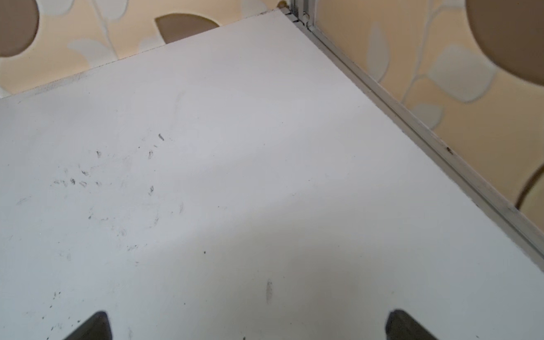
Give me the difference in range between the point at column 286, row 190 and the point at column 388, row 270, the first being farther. 4.5cm
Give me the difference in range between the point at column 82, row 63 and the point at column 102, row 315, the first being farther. 33.2cm
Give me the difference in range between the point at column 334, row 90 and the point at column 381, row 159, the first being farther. 6.6cm
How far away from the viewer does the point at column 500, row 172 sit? 29.7cm
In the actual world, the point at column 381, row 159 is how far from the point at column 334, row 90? 10.5cm
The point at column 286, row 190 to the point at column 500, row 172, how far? 21.4cm
